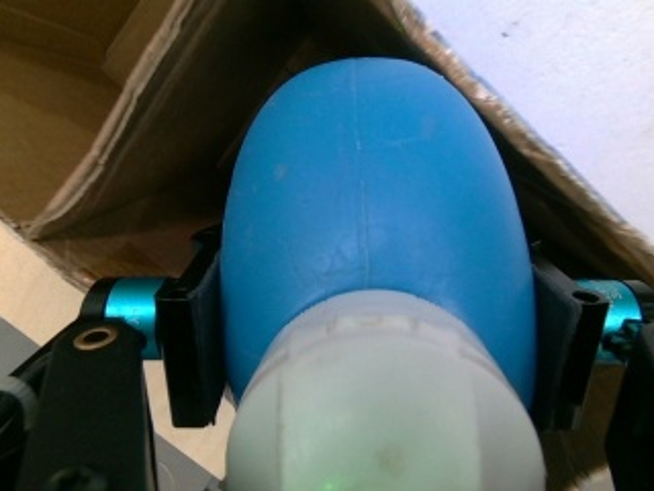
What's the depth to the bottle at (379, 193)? 0.081 meters
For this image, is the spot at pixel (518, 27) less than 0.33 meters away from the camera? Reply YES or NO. YES
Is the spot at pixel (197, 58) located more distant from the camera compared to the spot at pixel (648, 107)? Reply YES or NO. NO
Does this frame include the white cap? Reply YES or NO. YES
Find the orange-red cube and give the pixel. I can't tell, because I don't see any orange-red cube.
